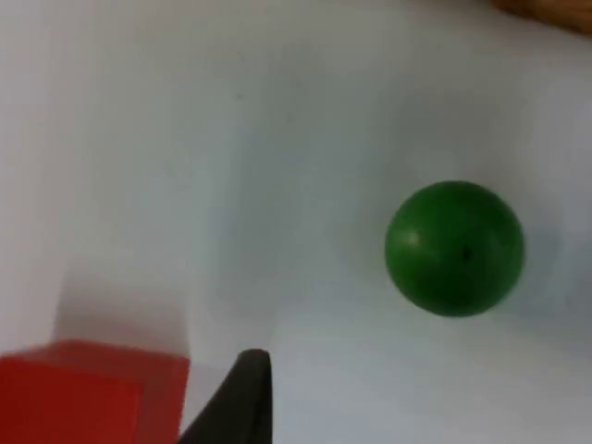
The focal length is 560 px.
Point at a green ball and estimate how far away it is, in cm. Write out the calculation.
Position in the image: (455, 249)
Endpoints: (385, 249), (524, 249)
Span in the image = 524 − 385 = 139 px
Real span ≈ 4.4 cm
Distance = focal length × real span / span in the image = 560 × 4.4 / 139 = 17.7 cm
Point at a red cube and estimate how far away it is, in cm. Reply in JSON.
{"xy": [92, 393], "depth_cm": 17.2}
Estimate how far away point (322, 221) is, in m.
0.216
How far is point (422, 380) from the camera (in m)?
0.205
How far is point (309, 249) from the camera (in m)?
0.215
